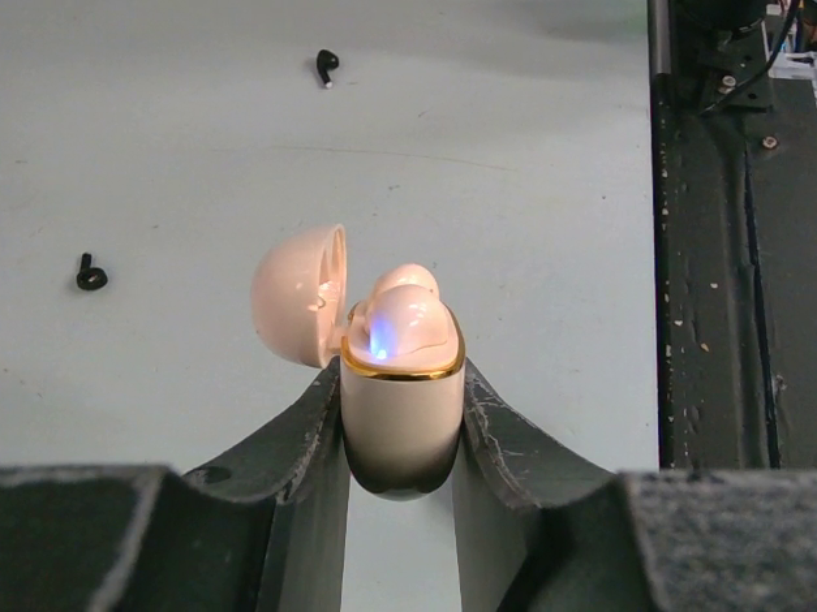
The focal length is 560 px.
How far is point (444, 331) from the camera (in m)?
0.099
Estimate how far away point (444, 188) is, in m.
0.400
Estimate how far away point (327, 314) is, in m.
0.099
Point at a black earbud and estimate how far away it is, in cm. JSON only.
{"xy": [325, 59], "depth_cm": 44.2}
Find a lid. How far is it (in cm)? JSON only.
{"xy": [299, 287], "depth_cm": 9.5}
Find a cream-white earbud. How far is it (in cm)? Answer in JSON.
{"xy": [398, 344], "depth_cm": 9.5}
